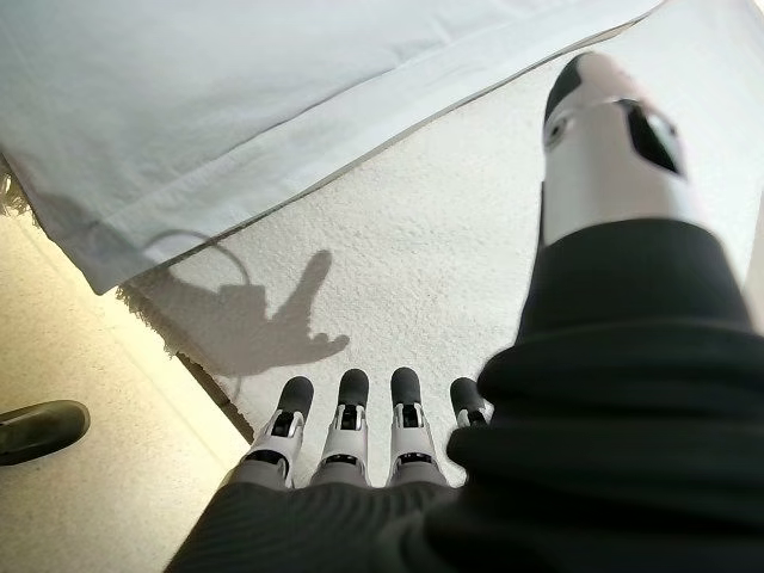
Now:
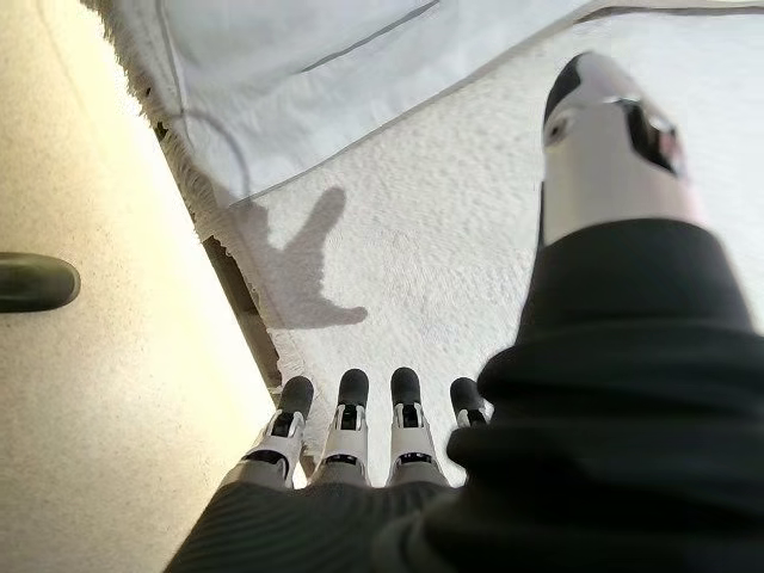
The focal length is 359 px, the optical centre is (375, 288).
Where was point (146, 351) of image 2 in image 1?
[157, 456]
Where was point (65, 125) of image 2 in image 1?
[48, 291]
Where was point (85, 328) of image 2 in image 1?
[101, 452]
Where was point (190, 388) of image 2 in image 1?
[203, 478]
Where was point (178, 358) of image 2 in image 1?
[186, 454]
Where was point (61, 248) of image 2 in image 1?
[67, 391]
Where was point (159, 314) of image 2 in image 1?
[161, 421]
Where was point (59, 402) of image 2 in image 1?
[94, 523]
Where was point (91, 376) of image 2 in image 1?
[116, 492]
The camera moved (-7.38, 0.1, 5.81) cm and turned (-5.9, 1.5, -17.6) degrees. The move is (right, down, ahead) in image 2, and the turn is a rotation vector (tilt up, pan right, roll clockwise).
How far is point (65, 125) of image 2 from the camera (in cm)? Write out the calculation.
Same point in image 1: (48, 291)
Lens distortion: small
Corrected for the turn = (48, 291) rotated by (5.9, -1.5, 17.6) degrees = (45, 149)
Parallax in y = 149 − 125 = 24 px
Pixels from centre = 149 − 288 = -139 px
Depth = (focal length × move down − pixels from centre × move ahead) ÷ parallax = (359 × 0.1 − (-139) × 5.81) ÷ 24 = (35.9 − (-807.59)) ÷ 24 = 843.49 ÷ 24 = 35.1 cm
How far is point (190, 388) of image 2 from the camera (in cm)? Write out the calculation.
Same point in image 1: (203, 478)
Lens distortion: small
Corrected for the turn = (203, 478) rotated by (5.9, -1.5, 17.6) degrees = (156, 376)
Parallax in x = 156 − 190 = -34 px
Pixels from centre = 156 − 375 = -219 px
Depth = (focal length × move right − pixels from centre × move ahead) ÷ parallax = (359 × (-7.38) − (-219) × 5.81) ÷ (-34) = (-2649.42 − (-1272.39)) ÷ (-34) = -1377.03 ÷ (-34) = 40.5 cm
